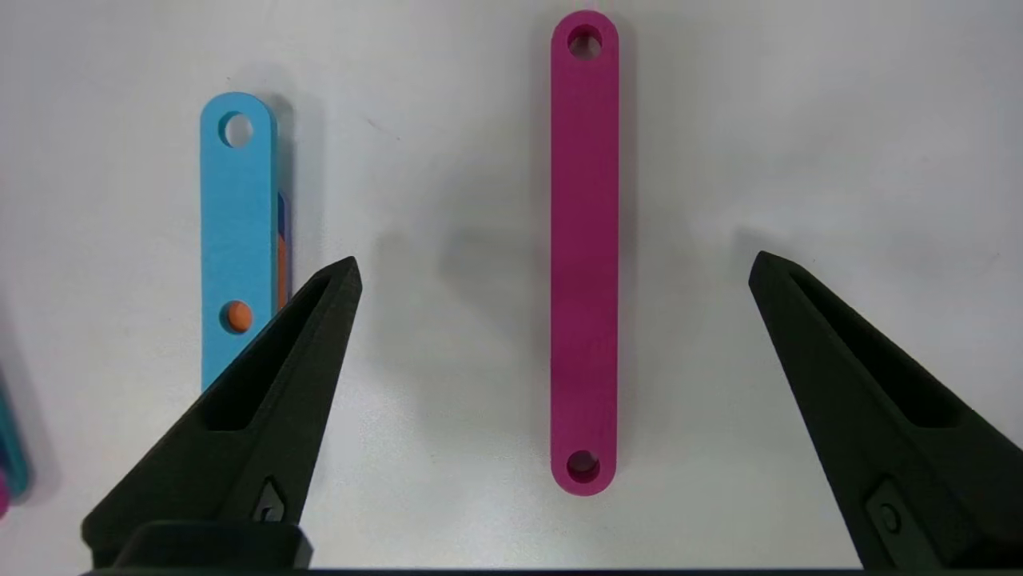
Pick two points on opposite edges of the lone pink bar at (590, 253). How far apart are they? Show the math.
Real size ≈ 1.8 cm
Edge pixels: (550, 253), (618, 253)
Size in pixels = 618 - 550 = 68 px
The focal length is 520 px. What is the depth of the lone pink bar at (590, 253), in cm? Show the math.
Distance = focal length * real size / size in pixels = 520 * 1.8 / 68 = 13.8 cm
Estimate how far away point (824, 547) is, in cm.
14.2
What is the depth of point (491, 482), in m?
0.149
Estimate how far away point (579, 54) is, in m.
0.142
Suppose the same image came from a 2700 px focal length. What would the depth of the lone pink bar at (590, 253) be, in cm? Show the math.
Distance = focal length * real size / size in pixels = 2700 * 1.8 / 68 = 71.5 cm
